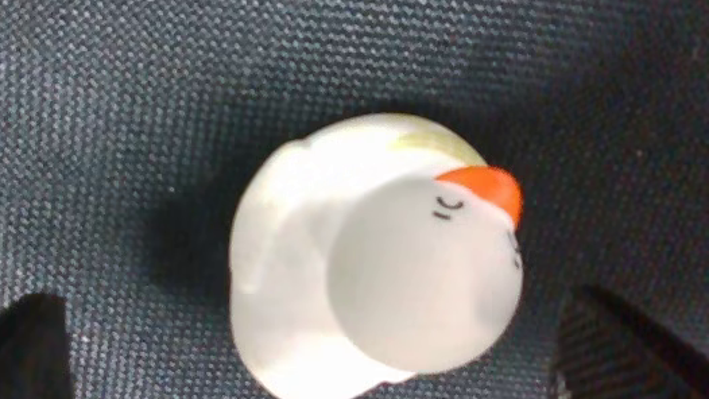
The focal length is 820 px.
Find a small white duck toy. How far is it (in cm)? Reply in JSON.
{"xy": [372, 271], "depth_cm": 11.2}
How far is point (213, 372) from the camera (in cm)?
16.0
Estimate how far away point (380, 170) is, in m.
0.119
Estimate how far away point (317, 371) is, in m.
0.129
